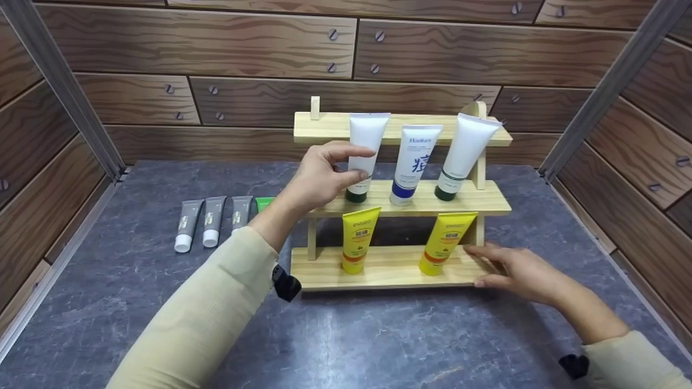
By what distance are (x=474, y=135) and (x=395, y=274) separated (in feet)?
0.878

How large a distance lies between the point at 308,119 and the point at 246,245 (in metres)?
0.272

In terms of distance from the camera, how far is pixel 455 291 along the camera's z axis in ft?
1.821

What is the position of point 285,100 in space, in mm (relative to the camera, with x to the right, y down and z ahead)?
(-113, -203, 676)

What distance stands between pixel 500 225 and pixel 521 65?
1.190 feet

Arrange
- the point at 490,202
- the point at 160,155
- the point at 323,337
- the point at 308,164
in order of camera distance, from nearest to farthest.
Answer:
the point at 308,164, the point at 323,337, the point at 490,202, the point at 160,155

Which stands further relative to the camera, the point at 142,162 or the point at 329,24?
the point at 142,162

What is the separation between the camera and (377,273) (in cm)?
52.2

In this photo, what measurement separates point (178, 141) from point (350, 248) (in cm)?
54.7

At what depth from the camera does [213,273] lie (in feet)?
1.075

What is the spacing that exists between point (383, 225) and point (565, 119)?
0.570m

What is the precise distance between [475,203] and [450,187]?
6.4 cm

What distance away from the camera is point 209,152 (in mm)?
770

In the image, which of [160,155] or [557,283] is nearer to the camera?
[557,283]

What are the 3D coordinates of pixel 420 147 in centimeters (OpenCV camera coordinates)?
(12.7, -6.1, 43.8)

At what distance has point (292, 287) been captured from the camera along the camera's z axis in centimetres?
39.9

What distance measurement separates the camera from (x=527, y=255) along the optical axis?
0.475 m

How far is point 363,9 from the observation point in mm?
559

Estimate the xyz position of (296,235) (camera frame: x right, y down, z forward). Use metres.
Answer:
(-0.081, 0.100, 0.618)

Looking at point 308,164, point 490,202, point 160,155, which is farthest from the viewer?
point 160,155

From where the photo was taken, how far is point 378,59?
0.622 metres

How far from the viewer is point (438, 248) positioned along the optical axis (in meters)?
0.474
